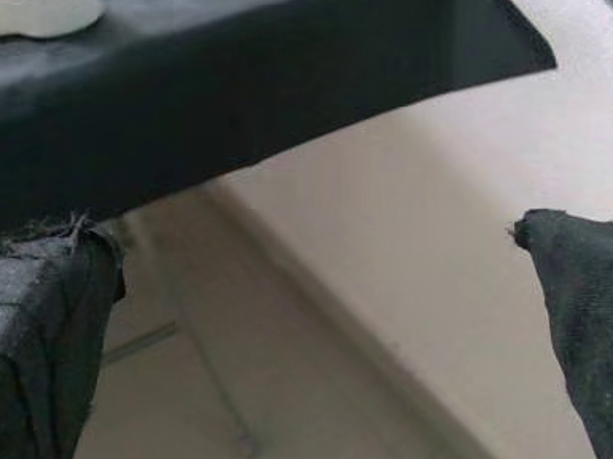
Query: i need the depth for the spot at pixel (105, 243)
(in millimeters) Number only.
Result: 98
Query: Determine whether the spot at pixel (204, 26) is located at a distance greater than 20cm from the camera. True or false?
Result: True.
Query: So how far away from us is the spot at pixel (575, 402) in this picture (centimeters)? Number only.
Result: 9
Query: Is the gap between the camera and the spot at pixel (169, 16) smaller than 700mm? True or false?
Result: True.
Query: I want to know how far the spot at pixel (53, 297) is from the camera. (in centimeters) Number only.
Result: 8
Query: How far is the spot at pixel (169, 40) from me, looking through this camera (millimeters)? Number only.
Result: 379
